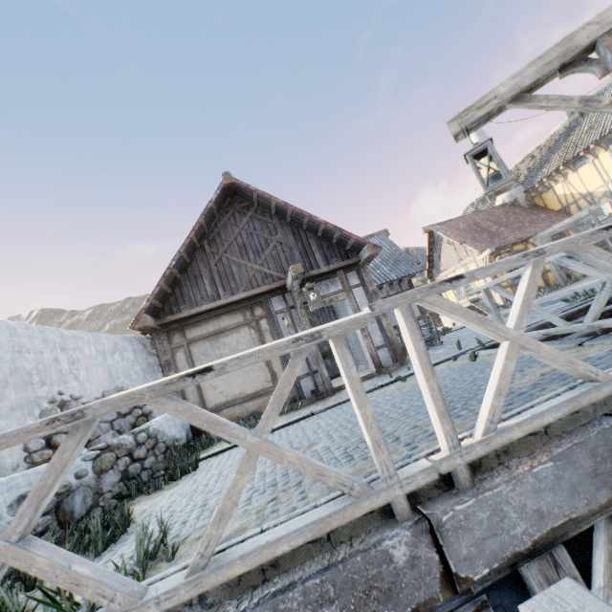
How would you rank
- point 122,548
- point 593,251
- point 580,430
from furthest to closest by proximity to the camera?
point 122,548 → point 593,251 → point 580,430

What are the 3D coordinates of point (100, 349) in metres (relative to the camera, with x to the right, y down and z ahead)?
(-3.97, 0.84, 5.93)

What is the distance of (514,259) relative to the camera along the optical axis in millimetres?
2090

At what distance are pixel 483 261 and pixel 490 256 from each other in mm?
628

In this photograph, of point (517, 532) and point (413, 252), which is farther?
point (413, 252)

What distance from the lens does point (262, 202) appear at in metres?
7.99

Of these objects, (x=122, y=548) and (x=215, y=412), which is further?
(x=215, y=412)

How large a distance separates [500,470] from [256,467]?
2.81 meters

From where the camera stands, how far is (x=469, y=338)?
28.7 feet

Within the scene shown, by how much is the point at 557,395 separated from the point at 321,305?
14.7ft

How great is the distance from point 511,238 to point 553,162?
556 cm

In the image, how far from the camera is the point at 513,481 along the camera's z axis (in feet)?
5.59

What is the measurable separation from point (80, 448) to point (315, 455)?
2350mm

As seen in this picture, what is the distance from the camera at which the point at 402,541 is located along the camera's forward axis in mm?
1575

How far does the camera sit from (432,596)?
5.04ft

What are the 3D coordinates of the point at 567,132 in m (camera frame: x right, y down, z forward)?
(14.66, -9.73, 17.16)

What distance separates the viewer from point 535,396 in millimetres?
2736

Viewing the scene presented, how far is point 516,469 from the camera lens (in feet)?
5.77

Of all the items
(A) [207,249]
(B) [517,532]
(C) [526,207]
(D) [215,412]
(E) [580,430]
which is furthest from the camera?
(C) [526,207]

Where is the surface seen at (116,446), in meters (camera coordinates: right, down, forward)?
(-2.94, 2.17, 4.75)

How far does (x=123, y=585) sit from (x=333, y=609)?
103 centimetres

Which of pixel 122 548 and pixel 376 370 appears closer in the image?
pixel 122 548

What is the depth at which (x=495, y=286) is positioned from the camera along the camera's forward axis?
202 inches
